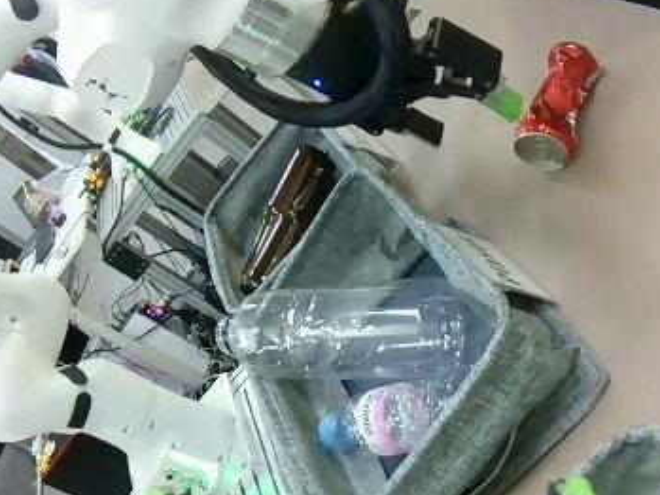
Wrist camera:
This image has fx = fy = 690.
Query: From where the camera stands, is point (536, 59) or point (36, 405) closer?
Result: Point (536, 59).
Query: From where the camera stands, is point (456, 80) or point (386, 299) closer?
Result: Point (456, 80).
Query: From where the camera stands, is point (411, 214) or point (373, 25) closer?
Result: Point (373, 25).
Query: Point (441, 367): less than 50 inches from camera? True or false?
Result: True.
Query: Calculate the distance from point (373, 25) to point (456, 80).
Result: About 2.8 inches.
